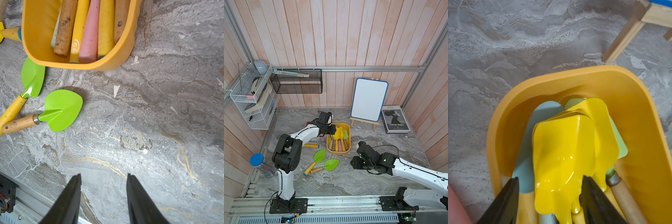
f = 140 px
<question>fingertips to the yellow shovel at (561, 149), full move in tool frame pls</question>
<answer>0.8 cm right; 1.4 cm up; 1.5 cm forward.</answer>
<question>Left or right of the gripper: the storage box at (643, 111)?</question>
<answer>Right.</answer>
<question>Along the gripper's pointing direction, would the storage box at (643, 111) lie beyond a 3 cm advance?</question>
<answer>Yes.</answer>
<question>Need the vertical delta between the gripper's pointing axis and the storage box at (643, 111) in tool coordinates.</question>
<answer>1.6 cm up.</answer>
